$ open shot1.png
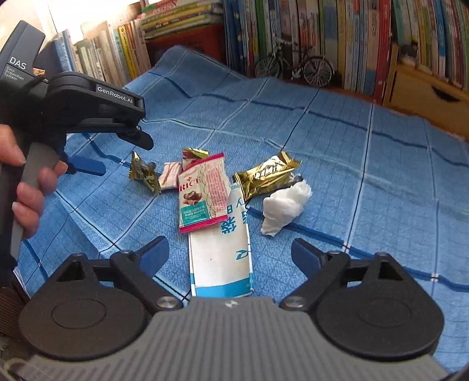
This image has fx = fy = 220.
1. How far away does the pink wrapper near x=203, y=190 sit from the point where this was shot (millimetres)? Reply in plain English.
Seen from the camera, the pink wrapper near x=203, y=190 lies at a depth of 224 mm.
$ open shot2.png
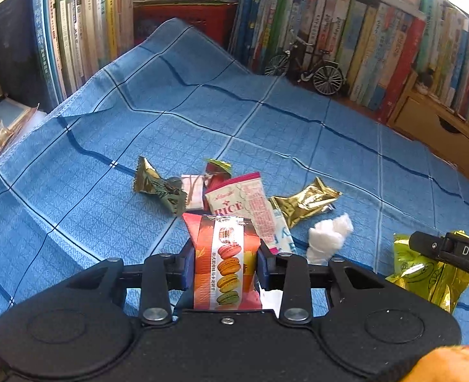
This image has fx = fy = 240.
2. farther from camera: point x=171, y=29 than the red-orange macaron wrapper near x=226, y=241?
Yes.
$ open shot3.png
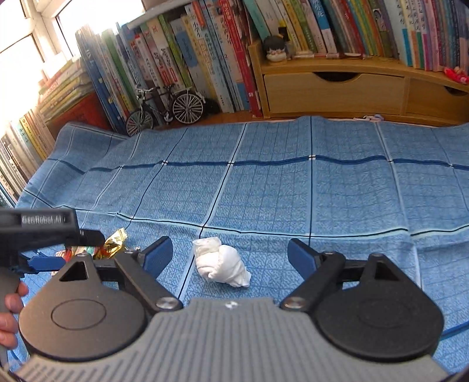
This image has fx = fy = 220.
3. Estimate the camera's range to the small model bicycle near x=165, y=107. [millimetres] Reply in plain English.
The distance from the camera to the small model bicycle near x=165, y=107 comes out to 418 mm.
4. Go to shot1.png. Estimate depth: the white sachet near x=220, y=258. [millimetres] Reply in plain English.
The camera is separated from the white sachet near x=220, y=258 by 189 mm.
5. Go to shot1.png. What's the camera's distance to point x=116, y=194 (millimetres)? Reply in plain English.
The range from the camera to point x=116, y=194 is 271 mm.
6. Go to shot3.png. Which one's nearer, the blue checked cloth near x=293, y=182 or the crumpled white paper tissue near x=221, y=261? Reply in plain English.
Checking the blue checked cloth near x=293, y=182 against the crumpled white paper tissue near x=221, y=261, the one with less depth is the crumpled white paper tissue.
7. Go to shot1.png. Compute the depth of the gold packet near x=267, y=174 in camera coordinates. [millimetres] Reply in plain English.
The estimated depth of the gold packet near x=267, y=174 from the camera is 225 mm.
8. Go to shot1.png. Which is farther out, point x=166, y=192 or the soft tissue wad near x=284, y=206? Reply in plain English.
Comparing how far point x=166, y=192 and the soft tissue wad near x=284, y=206 are from the camera, the farther is point x=166, y=192.
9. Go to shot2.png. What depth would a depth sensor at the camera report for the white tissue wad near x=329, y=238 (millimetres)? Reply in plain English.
The distance from the camera to the white tissue wad near x=329, y=238 comes out to 211 mm.
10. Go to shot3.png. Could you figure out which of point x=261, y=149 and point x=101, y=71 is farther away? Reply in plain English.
Looking at point x=261, y=149 and point x=101, y=71, the one further back is point x=101, y=71.
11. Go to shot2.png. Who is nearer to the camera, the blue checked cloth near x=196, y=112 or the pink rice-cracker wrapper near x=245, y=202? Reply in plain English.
Of the blue checked cloth near x=196, y=112 and the pink rice-cracker wrapper near x=245, y=202, the lower depth value goes to the pink rice-cracker wrapper.
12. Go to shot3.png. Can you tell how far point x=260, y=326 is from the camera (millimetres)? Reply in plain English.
Measured from the camera, point x=260, y=326 is 48 mm away.
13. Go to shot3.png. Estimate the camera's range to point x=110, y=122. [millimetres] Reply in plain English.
Point x=110, y=122 lies at roughly 447 mm from the camera.
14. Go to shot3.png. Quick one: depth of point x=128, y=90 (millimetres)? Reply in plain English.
Measured from the camera, point x=128, y=90 is 402 mm away.
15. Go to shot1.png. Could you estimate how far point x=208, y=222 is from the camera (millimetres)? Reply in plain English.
The estimated depth of point x=208, y=222 from the camera is 207 mm.
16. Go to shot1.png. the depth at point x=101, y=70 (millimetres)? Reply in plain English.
Relative to the camera, point x=101, y=70 sits at a depth of 387 mm.
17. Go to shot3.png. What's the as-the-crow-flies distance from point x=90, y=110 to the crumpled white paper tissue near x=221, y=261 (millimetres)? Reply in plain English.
Measured in 3D, the distance from point x=90, y=110 to the crumpled white paper tissue near x=221, y=261 is 472 mm.
